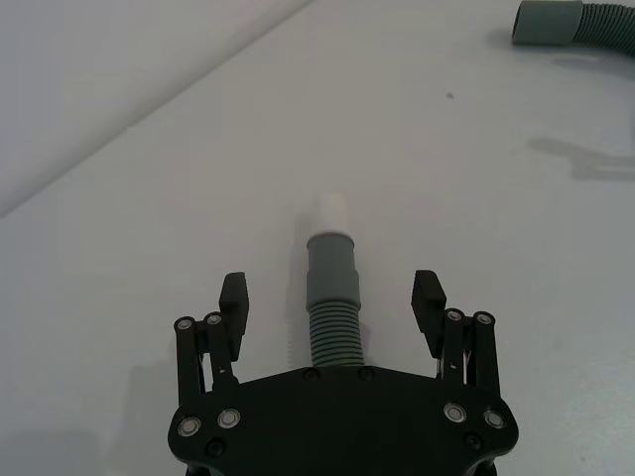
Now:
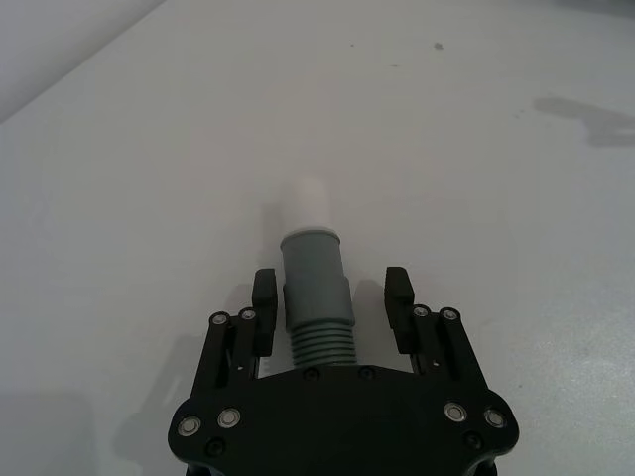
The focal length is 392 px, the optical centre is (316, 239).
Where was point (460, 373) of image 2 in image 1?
on the gripper
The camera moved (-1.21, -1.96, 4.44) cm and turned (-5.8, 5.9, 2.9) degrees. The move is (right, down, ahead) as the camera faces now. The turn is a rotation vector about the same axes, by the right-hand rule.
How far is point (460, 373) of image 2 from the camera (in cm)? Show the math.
In image 1: it moves with the camera, so can't triangulate
Depth: about 11.4 cm
